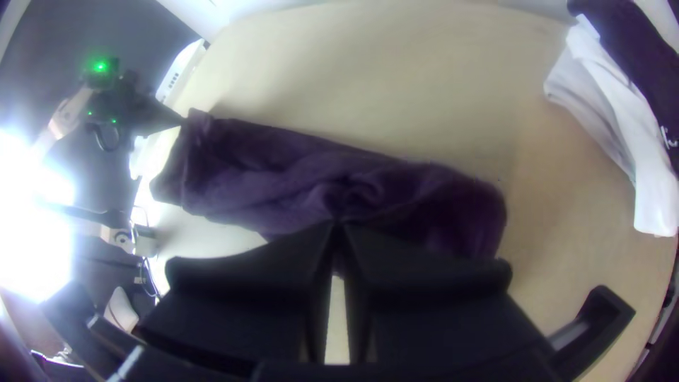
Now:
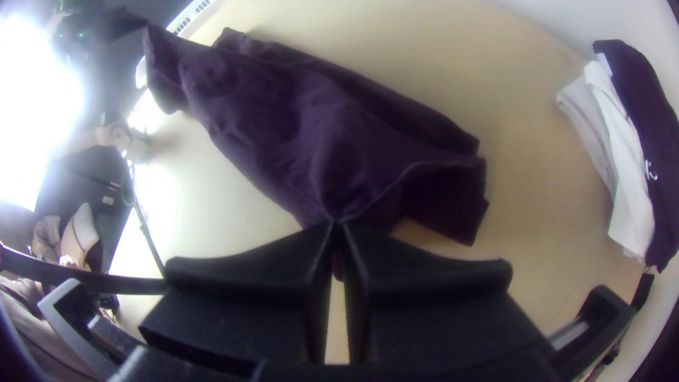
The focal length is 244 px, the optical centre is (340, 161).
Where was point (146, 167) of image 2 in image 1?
[157, 259]
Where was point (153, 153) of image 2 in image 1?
[160, 245]
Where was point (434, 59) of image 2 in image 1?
[394, 92]
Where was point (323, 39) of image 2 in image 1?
[279, 102]
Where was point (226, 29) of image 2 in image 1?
[191, 110]
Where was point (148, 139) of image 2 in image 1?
[152, 231]
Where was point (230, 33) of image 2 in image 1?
[195, 115]
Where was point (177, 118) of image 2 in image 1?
[175, 210]
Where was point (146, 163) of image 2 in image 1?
[156, 255]
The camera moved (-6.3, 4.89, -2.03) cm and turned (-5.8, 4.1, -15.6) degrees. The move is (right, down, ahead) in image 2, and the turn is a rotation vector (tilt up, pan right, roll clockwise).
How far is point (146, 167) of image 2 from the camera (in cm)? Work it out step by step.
Match in image 1: (157, 259)
Lens distortion: too large to triangulate
Depth ≈ 42.6 cm
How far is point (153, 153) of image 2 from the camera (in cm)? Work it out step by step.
Match in image 1: (160, 245)
Lens distortion: too large to triangulate
Depth ≈ 43.3 cm
